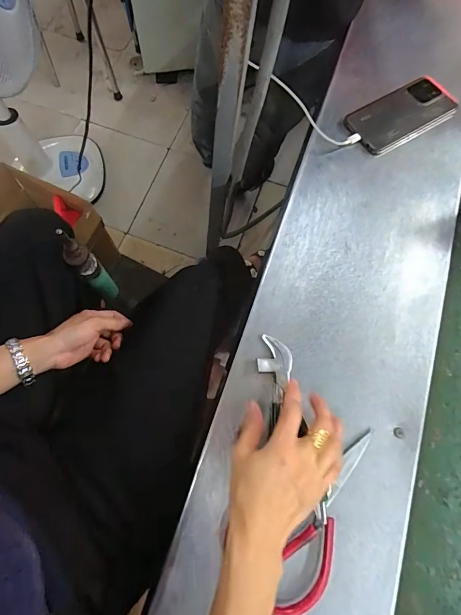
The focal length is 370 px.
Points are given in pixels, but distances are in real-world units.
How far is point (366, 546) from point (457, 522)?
120mm

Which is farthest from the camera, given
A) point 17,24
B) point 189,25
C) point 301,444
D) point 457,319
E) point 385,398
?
point 189,25

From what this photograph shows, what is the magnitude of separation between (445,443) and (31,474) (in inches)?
19.20

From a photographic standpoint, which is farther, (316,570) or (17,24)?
(17,24)

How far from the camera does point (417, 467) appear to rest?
1.617 ft

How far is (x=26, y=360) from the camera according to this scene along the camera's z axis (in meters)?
0.46

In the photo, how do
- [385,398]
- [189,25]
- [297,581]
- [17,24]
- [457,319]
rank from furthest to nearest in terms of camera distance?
[189,25] → [17,24] → [457,319] → [385,398] → [297,581]

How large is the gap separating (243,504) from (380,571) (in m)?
0.19

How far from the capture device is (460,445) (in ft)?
1.67

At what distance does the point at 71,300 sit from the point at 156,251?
0.72m

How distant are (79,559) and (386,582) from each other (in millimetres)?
315

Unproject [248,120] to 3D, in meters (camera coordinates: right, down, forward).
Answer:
(0.025, -0.269, 0.499)

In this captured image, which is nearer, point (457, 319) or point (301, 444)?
point (301, 444)

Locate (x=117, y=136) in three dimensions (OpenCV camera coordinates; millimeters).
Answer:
(-470, -722, 1425)

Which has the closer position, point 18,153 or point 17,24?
point 17,24

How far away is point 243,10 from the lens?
13.25 inches

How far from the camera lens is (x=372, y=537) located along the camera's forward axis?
45.5 centimetres

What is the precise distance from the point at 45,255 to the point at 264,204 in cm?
101.2

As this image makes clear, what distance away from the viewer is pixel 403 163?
56.5 cm

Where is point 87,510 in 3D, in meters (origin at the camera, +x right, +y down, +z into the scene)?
(-0.158, 0.214, 0.431)

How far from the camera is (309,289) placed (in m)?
0.51

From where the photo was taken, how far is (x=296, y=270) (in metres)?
0.52

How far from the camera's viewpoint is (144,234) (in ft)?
4.43
